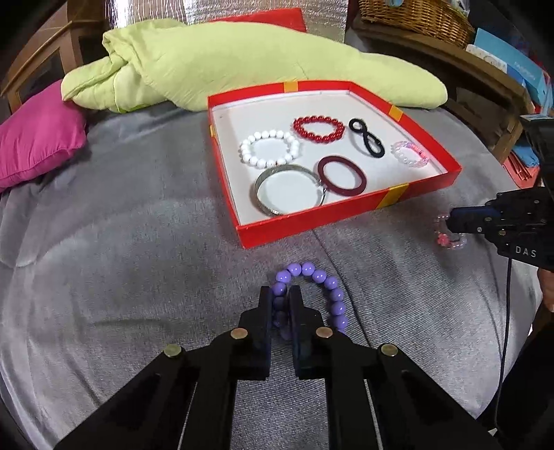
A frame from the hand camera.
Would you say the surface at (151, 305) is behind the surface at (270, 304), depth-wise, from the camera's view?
Yep.
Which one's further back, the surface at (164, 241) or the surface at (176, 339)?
surface at (164, 241)
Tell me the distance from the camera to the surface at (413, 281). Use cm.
13.7
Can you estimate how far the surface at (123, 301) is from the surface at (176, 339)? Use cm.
5.8
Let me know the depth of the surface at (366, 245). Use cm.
15.6
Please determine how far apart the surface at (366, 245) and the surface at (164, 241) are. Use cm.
16.4
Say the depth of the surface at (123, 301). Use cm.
12.8
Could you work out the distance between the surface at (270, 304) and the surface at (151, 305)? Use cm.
9.3
